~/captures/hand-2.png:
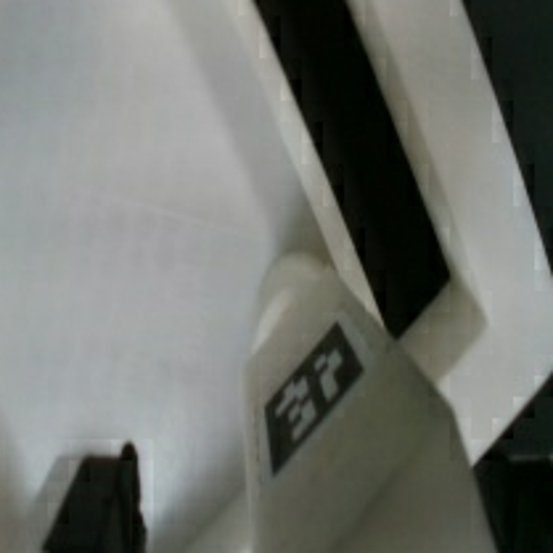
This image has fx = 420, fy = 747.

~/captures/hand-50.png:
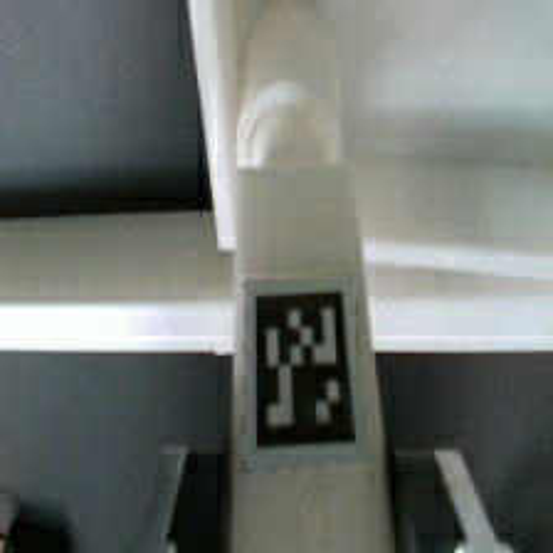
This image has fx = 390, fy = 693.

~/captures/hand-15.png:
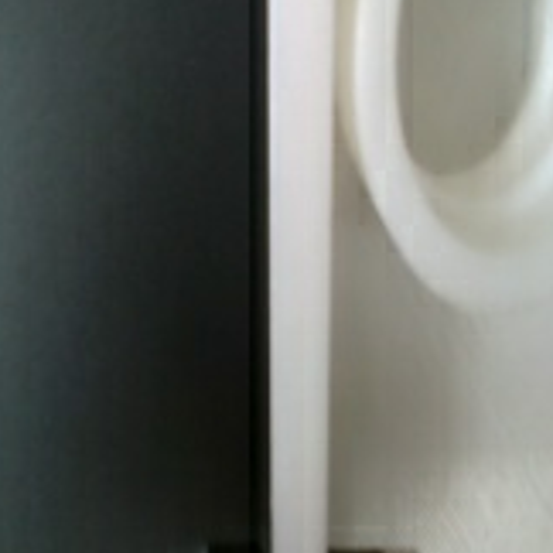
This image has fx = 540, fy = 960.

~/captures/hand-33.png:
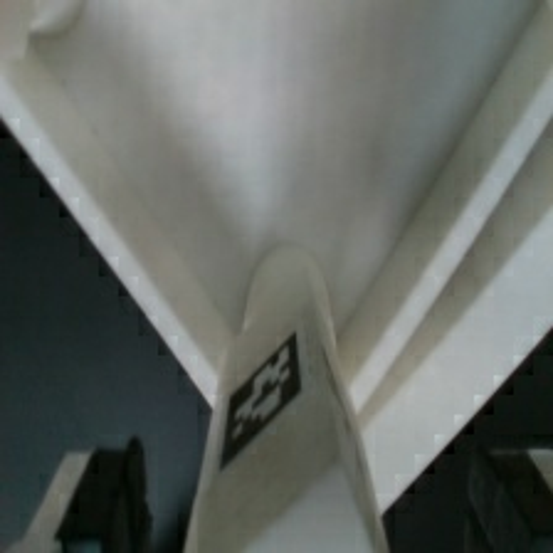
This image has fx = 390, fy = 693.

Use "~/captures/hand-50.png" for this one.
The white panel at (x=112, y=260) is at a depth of 7 inches.
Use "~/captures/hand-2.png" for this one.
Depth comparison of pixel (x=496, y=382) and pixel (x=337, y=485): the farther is pixel (x=496, y=382).
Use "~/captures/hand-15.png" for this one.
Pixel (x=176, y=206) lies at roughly 4 inches from the camera.
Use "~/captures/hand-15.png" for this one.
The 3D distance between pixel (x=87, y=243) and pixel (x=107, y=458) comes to 1 inch.
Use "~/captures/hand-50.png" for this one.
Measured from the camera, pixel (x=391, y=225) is 5 inches away.
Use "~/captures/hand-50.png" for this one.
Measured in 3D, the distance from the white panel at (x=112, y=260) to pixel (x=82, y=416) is 6 inches.
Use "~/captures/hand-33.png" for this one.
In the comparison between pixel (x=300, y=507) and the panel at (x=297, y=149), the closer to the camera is pixel (x=300, y=507).
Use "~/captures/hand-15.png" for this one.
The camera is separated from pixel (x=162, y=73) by 4 inches.
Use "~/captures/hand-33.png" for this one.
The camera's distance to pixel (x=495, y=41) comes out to 5 inches.
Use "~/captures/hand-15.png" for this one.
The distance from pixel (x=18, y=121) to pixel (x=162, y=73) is 1 inch.
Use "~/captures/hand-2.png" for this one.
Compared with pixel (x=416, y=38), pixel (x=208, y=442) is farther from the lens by 2 inches.
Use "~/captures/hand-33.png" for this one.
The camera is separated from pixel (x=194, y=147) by 6 inches.
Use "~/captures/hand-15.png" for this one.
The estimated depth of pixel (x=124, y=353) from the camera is 4 inches.
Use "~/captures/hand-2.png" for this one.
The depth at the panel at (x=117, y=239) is 6 inches.
